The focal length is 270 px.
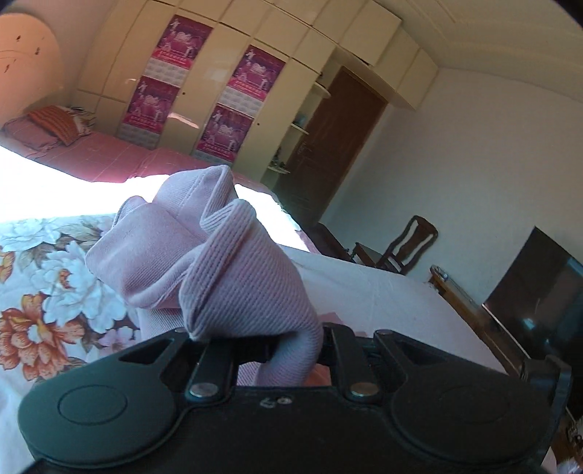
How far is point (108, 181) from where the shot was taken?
39.75 inches

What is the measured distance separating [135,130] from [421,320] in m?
2.391

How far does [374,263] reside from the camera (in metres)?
2.383

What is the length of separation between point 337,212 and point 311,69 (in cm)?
187.1

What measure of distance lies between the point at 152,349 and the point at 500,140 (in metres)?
2.726

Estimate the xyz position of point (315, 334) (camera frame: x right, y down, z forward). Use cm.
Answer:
(1.1, 3.1, 9.4)

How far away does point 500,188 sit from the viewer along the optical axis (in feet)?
5.533

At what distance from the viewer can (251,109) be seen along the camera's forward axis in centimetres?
218.1

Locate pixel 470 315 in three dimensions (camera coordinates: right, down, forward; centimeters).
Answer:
(122.1, 44.4, 144.4)

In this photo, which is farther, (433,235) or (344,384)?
(433,235)

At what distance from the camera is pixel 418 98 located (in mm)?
2554

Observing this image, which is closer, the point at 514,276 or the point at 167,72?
the point at 514,276

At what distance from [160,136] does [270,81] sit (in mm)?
1078

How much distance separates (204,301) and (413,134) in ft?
10.539

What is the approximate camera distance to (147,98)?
1807 mm

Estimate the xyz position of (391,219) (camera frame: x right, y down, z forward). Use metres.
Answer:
(1.128, -0.295, 2.701)

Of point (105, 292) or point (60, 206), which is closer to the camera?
point (105, 292)

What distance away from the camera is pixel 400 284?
0.712 m

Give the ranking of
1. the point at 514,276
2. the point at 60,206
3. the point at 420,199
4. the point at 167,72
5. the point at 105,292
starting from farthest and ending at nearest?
1. the point at 420,199
2. the point at 167,72
3. the point at 514,276
4. the point at 60,206
5. the point at 105,292

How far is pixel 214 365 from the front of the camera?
0.233 feet

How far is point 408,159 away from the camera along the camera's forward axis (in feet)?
8.695

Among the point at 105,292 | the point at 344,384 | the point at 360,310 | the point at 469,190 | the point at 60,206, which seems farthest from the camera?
the point at 469,190

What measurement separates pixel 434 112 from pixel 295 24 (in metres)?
1.724
